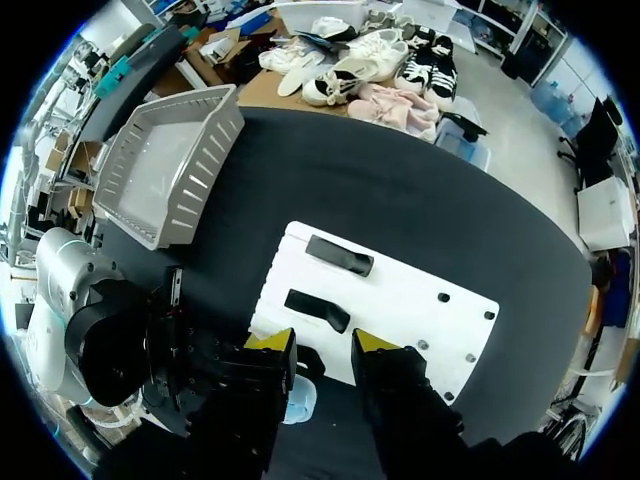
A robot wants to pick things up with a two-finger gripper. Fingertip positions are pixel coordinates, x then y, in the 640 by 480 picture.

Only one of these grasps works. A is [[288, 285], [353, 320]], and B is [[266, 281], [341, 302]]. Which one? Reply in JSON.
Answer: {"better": "A", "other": "finger_hits_object"}

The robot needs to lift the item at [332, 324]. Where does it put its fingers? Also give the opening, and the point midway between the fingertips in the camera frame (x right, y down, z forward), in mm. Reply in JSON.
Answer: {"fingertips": [[312, 324], [326, 288]], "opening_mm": 42, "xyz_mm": [-6, 60, 223]}

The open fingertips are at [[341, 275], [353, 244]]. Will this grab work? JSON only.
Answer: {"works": true}

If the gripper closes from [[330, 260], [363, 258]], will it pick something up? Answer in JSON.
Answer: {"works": false, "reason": "too_narrow"}

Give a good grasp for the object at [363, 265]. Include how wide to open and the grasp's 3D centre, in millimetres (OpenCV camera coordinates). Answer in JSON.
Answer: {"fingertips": [[332, 274], [346, 238]], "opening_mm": 42, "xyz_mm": [16, 6, 225]}

